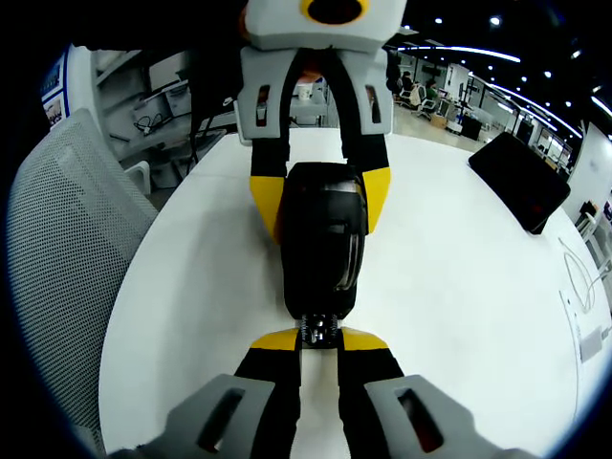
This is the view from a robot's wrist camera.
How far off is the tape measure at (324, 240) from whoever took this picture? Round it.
~9 cm.
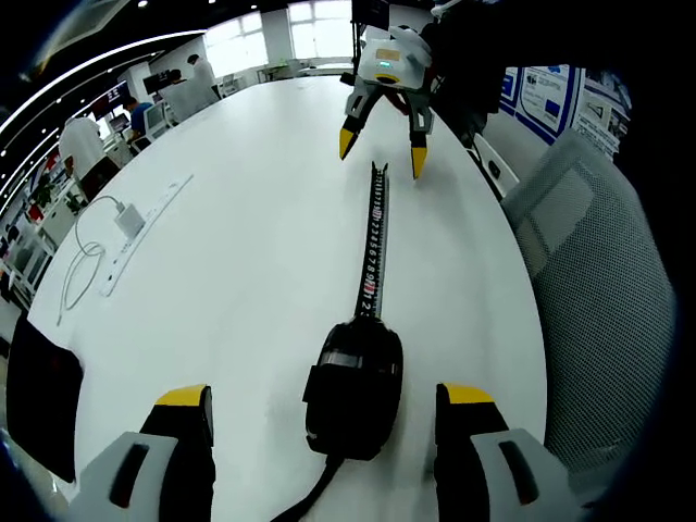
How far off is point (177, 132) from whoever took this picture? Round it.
~67 cm.
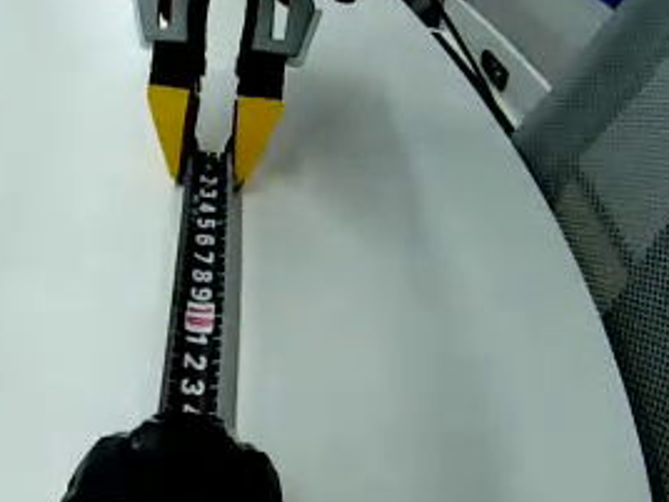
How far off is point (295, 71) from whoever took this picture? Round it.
~37 cm.
